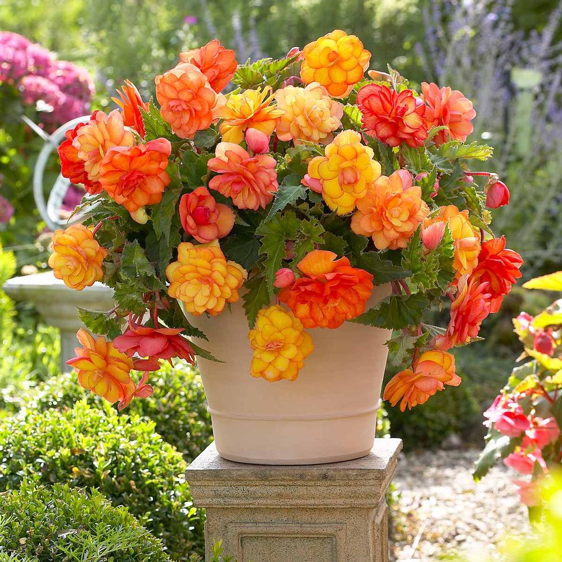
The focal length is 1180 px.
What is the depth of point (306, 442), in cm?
169.3
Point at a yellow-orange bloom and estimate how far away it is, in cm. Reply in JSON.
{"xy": [343, 172], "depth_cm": 152.0}
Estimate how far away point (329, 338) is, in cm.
166.0
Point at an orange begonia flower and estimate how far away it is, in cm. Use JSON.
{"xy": [327, 291], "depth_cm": 149.3}
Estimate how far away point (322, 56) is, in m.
1.65
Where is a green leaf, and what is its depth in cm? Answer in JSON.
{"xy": [395, 312], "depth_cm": 156.6}
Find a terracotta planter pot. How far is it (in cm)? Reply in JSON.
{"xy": [297, 403], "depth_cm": 167.4}
